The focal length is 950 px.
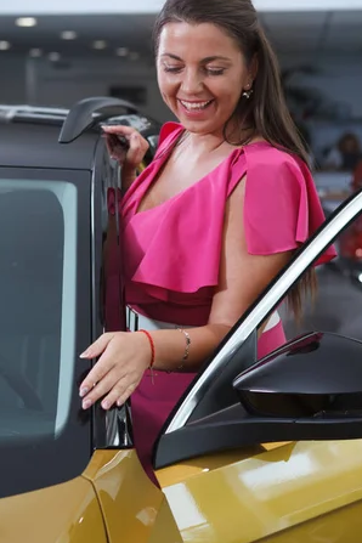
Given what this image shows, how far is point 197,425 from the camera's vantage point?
1.25m

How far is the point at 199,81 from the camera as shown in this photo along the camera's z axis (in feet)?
5.15

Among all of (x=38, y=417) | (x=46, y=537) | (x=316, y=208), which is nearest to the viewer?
(x=46, y=537)

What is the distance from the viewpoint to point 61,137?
60.3 inches

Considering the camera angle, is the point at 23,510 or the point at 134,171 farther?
the point at 134,171

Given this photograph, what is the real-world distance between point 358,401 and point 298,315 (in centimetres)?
56

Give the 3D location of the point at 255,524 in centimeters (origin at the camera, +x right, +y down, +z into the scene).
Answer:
(9, 31, 118)

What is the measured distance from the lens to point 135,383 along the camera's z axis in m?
1.28

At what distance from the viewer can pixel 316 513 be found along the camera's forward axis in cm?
122

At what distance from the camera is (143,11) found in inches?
501

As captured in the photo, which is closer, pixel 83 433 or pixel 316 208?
pixel 83 433

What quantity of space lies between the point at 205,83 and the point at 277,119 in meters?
0.15

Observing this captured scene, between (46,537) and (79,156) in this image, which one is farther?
(79,156)

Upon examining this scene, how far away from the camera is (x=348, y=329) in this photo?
6.11 m

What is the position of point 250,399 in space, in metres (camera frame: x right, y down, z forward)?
(0.09, 0.16, 1.17)

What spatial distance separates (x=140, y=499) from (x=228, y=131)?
734 millimetres

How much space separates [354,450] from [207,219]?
1.42ft

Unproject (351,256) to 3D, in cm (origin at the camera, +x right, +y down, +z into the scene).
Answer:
(107, -9, 589)

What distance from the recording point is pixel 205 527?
1151mm

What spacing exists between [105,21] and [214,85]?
13070mm

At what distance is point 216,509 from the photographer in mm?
1176

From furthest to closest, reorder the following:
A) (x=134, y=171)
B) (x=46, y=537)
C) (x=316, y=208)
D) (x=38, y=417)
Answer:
(x=134, y=171) > (x=316, y=208) > (x=38, y=417) > (x=46, y=537)

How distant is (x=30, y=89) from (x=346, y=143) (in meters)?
8.61
